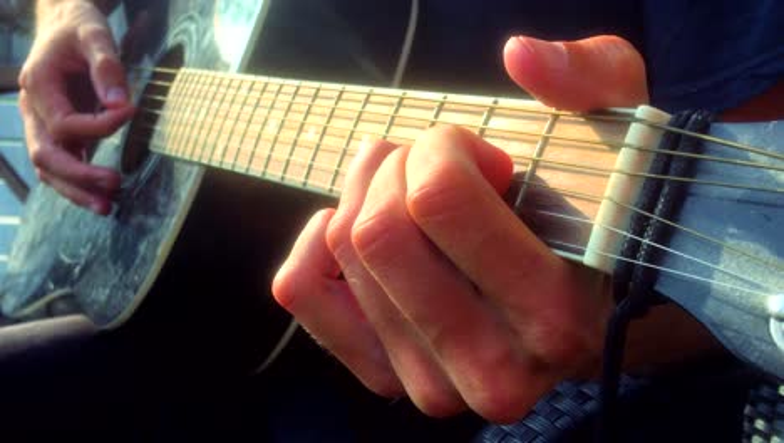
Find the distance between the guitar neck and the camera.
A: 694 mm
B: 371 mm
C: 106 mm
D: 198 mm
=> A
